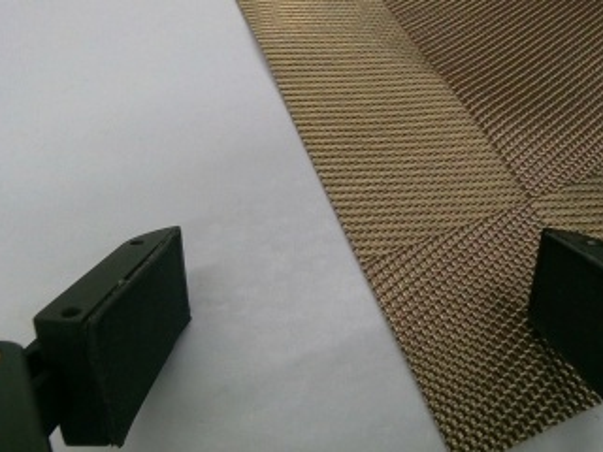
Question: Which is the closer of the two, the spot at (68, 21) or the spot at (549, 209)?
Answer: spot at (549, 209)

Question: i need the depth for the spot at (504, 432)
In cm, please. Just the number.
Answer: 9

Question: Is the gap between the camera and the spot at (502, 334) smaller than 4 centimeters?
Answer: No.

